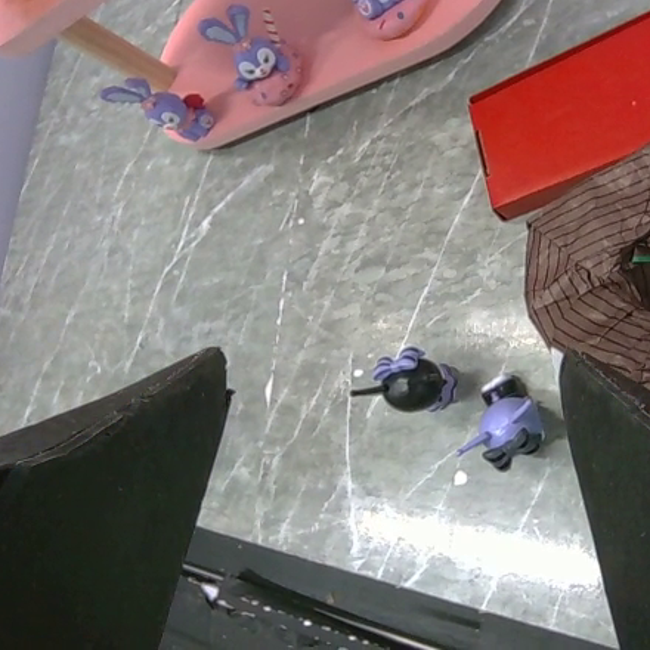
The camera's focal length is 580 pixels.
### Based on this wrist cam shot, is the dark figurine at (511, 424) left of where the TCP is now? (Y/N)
N

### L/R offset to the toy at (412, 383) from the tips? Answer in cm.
0.4 cm right or so.

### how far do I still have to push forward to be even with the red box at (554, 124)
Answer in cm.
Roughly 22.3 cm ahead of the tips.

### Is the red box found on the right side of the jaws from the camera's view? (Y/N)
Y

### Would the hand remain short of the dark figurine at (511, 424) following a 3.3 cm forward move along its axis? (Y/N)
Y

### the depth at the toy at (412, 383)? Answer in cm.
Roughly 33.5 cm from the viewpoint.

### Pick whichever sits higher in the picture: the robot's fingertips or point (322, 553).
In the picture, the robot's fingertips appear higher than point (322, 553).

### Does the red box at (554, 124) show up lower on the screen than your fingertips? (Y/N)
N.

